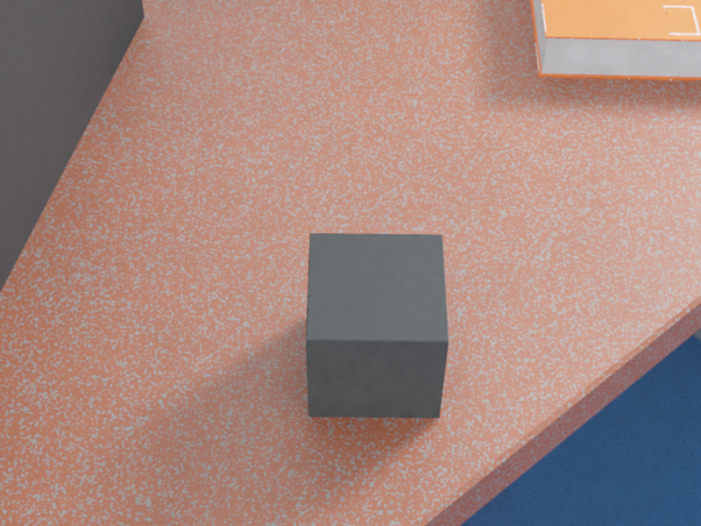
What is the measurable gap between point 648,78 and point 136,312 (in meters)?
0.28

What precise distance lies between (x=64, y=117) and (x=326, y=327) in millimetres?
185

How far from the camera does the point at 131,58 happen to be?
597 mm

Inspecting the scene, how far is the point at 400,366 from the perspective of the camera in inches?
17.14

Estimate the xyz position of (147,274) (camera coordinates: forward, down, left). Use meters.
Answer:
(0.507, 0.005, 0.087)

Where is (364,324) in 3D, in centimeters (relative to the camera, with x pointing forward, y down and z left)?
(42.8, 2.2, -0.5)

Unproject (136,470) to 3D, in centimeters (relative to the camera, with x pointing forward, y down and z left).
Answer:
(44.7, 7.8, 8.1)

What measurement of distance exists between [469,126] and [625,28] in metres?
0.09

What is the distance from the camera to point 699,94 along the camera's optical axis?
1.913 ft

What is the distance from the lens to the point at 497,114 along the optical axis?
1.879ft

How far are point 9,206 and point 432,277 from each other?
0.18 m

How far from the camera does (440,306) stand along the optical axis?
0.43 meters

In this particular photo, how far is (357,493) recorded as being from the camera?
0.44 meters

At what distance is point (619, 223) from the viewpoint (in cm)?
52.8

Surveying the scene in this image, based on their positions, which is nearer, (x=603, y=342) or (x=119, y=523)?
(x=119, y=523)

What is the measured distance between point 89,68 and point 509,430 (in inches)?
10.20

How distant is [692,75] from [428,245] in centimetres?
21.4

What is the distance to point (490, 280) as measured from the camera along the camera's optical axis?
507 mm

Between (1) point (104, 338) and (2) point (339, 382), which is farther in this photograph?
(1) point (104, 338)

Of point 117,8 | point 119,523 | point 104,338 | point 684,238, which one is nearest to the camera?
point 119,523

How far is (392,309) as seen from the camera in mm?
432

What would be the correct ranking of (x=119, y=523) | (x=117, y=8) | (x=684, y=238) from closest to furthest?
(x=119, y=523)
(x=684, y=238)
(x=117, y=8)
